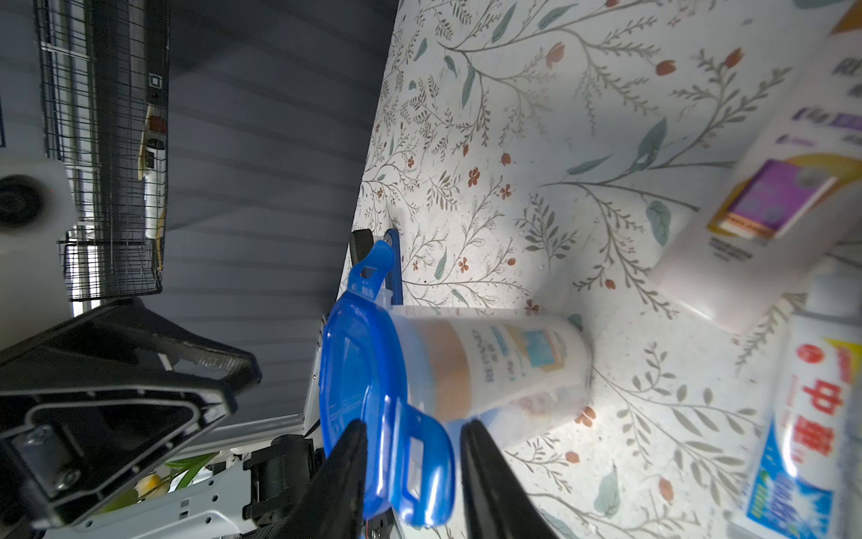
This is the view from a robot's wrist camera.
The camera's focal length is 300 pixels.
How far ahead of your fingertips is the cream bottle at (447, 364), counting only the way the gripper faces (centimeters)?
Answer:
about 3 cm
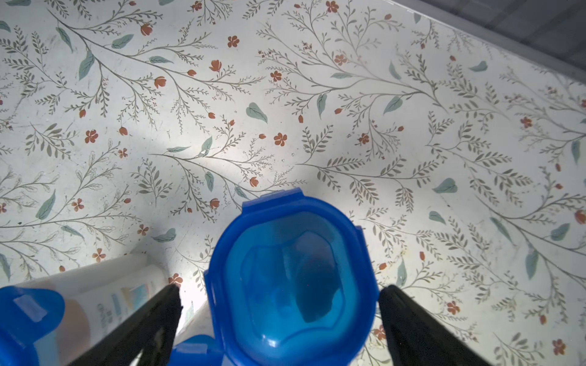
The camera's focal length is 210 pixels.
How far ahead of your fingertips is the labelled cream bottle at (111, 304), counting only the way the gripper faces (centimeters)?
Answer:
about 4 cm
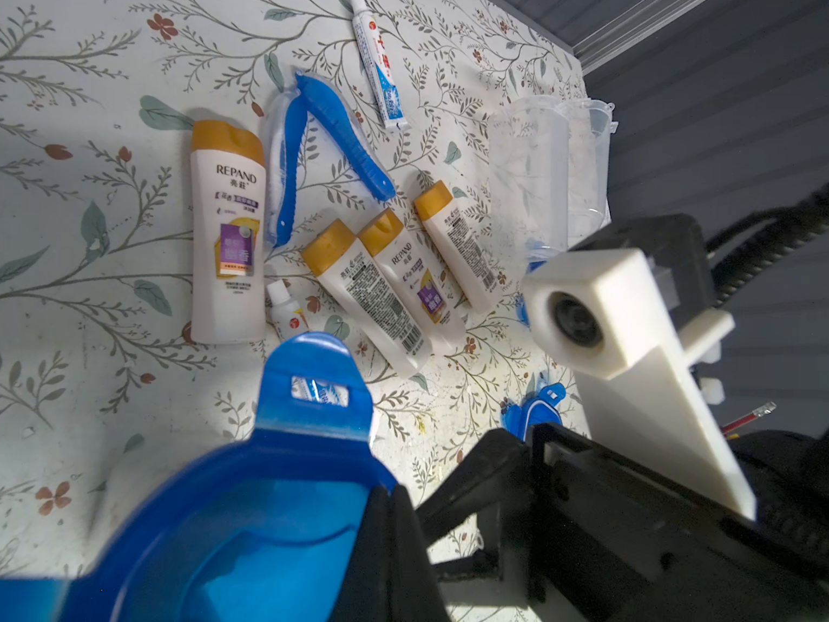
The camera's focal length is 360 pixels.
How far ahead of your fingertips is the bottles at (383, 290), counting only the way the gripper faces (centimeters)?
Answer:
about 17 cm
